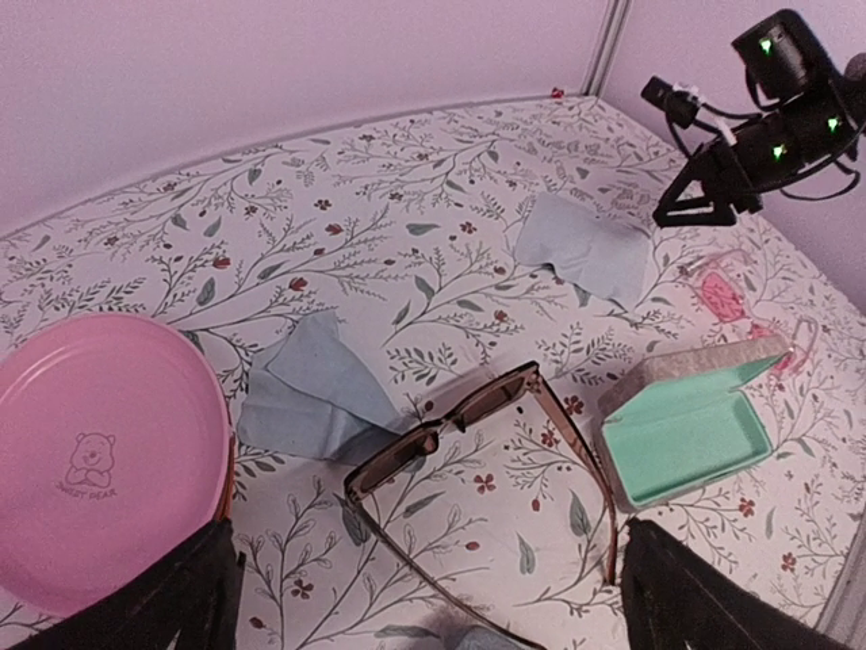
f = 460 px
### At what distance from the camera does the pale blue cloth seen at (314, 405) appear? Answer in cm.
28.3 centimeters.

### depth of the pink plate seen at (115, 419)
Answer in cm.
The depth is 24.3 centimeters.

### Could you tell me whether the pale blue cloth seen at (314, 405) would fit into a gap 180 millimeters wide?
Yes.

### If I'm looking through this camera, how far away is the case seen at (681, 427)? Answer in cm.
About 31.7 centimeters from the camera.

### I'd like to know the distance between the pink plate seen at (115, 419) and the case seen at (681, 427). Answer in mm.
About 404 millimeters apart.

